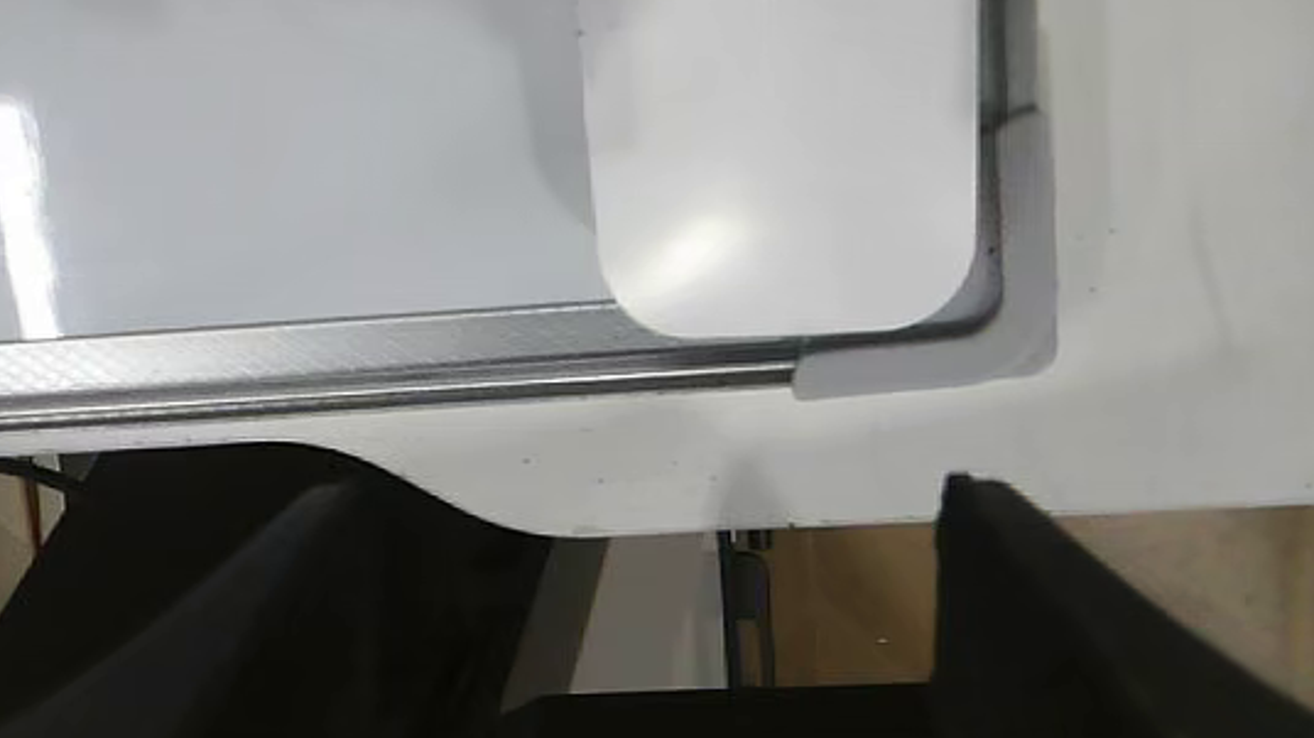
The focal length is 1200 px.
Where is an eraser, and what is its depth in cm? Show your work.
Position in the image: (780, 35)
Edges: (582, 52), (977, 47)
Apparent span = √((977 − 582)² + (52 − 47)²) = 395 px
Physical span ≈ 6.0 cm
Distance from the camera = focal length × physical span / apparent span = 1200 × 6.0 / 395 = 18.2 cm
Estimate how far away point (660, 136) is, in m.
0.188
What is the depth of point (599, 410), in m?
0.243
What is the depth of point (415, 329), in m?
0.232
